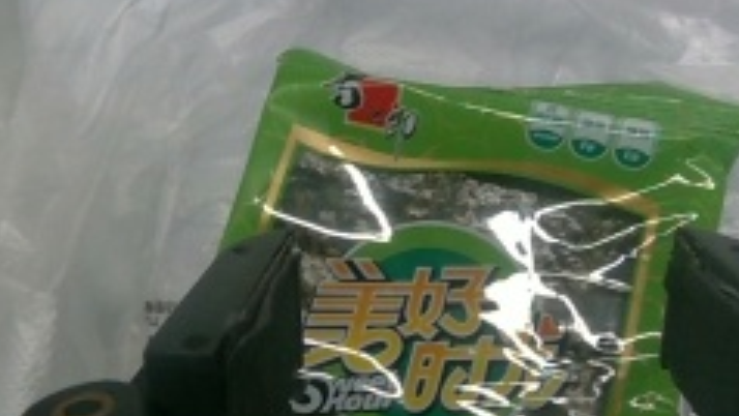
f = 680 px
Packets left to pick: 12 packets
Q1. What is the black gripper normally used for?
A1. It is used for grasping and picking up objects.

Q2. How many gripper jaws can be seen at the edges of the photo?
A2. Two jaws.

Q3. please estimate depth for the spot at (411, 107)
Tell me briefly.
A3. Maybe 156 millimeters.

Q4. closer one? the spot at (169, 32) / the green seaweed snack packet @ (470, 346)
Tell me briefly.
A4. That's the green seaweed snack packet @ (470, 346).

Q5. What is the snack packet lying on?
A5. It is lying on clear, wrinkled plastic.

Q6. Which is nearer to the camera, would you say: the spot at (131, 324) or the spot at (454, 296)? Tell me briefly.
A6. The nearer one is the spot at (454, 296).

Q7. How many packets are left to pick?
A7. There are 12 packets left to pick.

